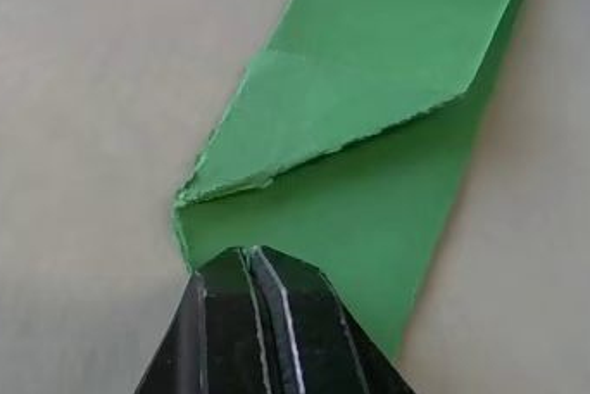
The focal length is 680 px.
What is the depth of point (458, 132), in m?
0.11
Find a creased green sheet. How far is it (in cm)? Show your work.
Position in the image: (330, 163)
Edge pixels: (285, 12), (491, 88)
Size in the image = √((491 - 285)² + (88 - 12)²) = 220 px
Physical size ≈ 3.7 cm
Depth = focal length · physical size / size in the image = 680 · 3.7 / 220 = 11.4 cm
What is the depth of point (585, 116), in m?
0.11
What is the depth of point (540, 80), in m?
0.11
